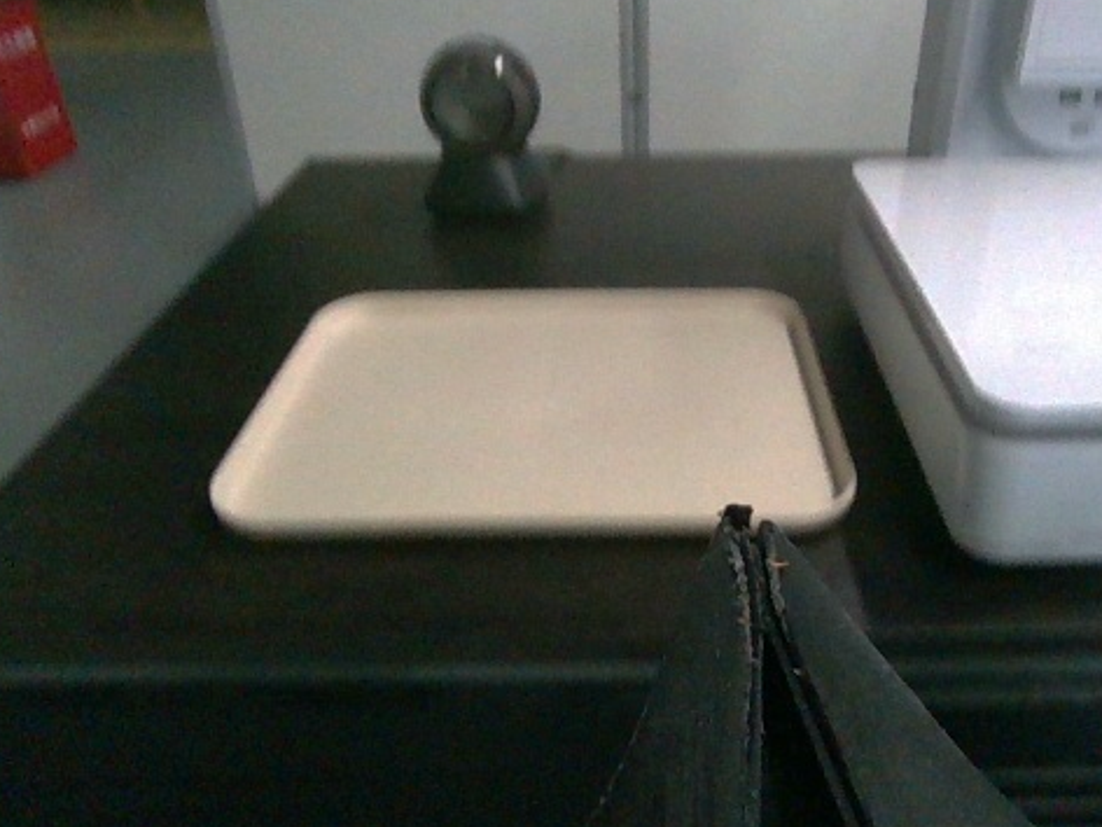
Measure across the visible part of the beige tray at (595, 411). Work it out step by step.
Actual size ≈ 29.8 cm
Edge pixels: (252, 414), (831, 410)
Size in pixels = sqrt((831 - 252)^2 + (414 - 410)^2) = 579 px
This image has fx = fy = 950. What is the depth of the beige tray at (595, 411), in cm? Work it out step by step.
Distance = focal length * actual size / size in pixels = 950 * 29.8 / 579 = 48.9 cm
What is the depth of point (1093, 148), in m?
0.649
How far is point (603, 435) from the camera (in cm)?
48.3
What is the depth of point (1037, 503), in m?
0.364
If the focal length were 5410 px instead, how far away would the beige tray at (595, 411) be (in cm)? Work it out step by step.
Distance = focal length * actual size / size in pixels = 5410 * 29.8 / 579 = 278.4 cm
